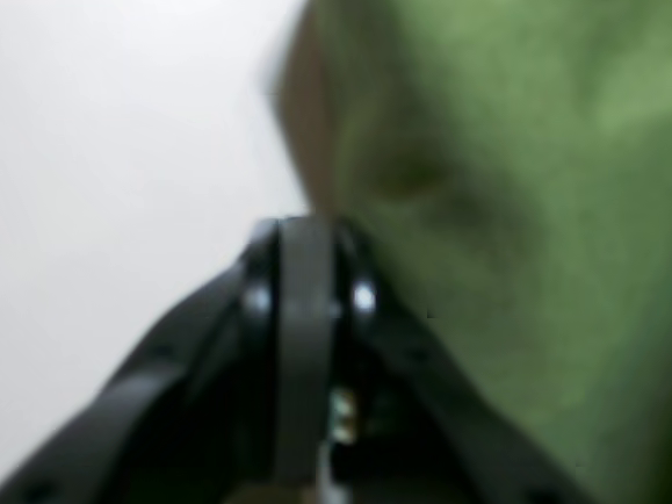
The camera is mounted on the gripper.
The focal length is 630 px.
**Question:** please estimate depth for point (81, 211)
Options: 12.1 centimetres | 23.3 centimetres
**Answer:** 12.1 centimetres

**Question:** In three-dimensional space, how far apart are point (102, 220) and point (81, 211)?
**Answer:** 0.4 centimetres.

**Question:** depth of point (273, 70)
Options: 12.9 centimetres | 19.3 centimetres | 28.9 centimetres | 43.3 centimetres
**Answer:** 12.9 centimetres

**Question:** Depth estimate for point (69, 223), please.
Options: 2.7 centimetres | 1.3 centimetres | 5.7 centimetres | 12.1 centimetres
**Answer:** 12.1 centimetres

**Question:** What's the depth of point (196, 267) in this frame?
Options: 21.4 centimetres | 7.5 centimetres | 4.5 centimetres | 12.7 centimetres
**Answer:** 12.7 centimetres

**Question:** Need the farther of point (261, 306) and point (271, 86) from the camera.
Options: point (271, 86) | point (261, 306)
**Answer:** point (271, 86)

